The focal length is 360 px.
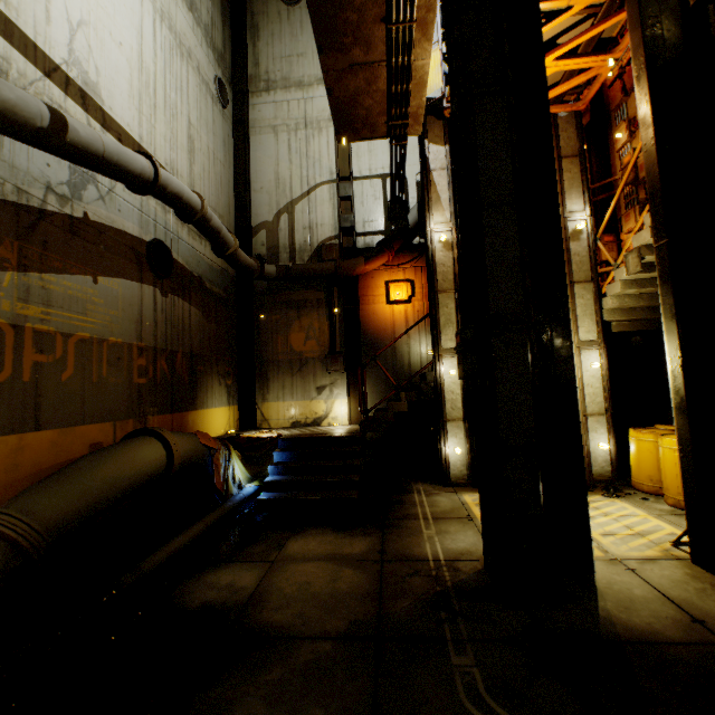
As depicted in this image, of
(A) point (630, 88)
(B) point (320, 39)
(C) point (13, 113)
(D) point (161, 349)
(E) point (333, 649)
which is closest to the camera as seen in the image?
(E) point (333, 649)

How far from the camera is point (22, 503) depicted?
3.59 meters

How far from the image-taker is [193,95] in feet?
30.9

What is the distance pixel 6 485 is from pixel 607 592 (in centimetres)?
708

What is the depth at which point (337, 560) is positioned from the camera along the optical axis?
4887 mm

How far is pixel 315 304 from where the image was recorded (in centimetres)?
1136

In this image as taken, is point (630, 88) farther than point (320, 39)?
Yes

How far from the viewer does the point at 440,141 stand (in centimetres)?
871

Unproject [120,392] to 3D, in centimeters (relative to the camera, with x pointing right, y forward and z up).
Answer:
(-418, 629, -62)

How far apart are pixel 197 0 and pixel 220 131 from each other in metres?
3.15

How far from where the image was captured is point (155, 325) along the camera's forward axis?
7.36 m

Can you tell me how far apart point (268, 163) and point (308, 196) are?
1.81 metres

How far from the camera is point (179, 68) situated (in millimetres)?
8789

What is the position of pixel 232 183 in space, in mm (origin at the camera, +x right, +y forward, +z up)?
(-4051, 11625, 5649)

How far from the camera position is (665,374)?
29.5 ft

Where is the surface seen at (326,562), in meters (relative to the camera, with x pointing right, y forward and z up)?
(-0.42, 4.84, -2.78)

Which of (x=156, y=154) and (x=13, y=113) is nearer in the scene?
(x=13, y=113)

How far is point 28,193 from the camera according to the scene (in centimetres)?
485

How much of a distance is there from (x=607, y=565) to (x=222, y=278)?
10.5 meters

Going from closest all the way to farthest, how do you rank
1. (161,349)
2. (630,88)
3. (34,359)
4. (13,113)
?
1. (13,113)
2. (34,359)
3. (161,349)
4. (630,88)

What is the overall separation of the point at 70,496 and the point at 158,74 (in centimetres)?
885

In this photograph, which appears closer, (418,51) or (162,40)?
(418,51)

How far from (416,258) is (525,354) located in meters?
7.55
